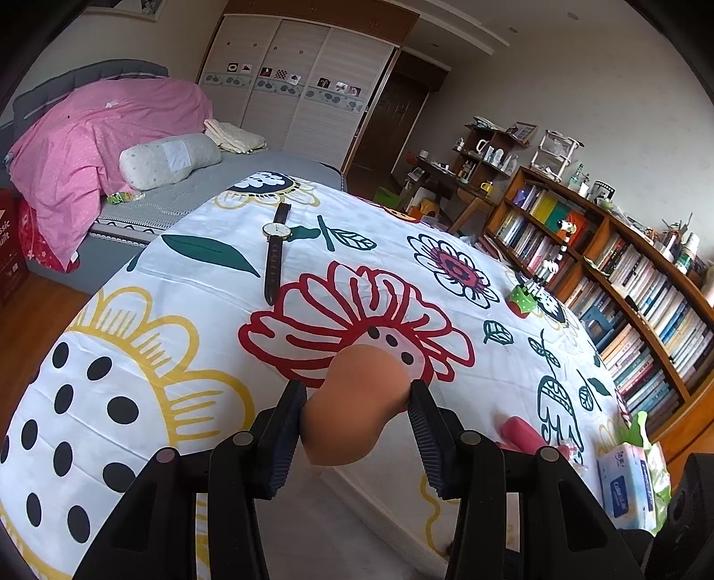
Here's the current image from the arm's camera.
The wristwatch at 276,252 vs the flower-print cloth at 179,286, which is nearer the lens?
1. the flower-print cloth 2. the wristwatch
1.
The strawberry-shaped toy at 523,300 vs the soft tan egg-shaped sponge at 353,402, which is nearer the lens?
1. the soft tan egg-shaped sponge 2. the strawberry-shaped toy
1.
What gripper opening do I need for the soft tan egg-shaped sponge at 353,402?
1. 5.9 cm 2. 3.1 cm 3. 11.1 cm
2.
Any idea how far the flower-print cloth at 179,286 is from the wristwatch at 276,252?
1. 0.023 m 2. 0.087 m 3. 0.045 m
2.
